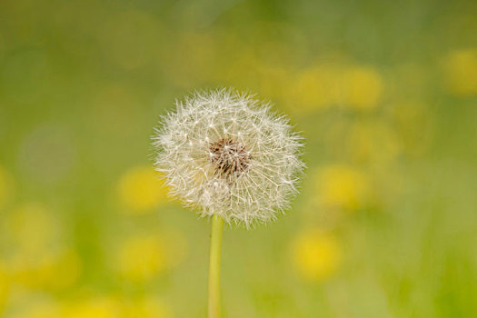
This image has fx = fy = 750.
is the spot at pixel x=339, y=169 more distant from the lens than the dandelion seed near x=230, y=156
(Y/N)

Y

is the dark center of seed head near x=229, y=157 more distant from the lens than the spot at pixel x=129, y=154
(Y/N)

N

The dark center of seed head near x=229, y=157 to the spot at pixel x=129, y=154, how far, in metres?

0.111 metres

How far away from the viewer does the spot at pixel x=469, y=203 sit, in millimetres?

305 millimetres

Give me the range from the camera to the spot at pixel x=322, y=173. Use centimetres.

31.3 centimetres

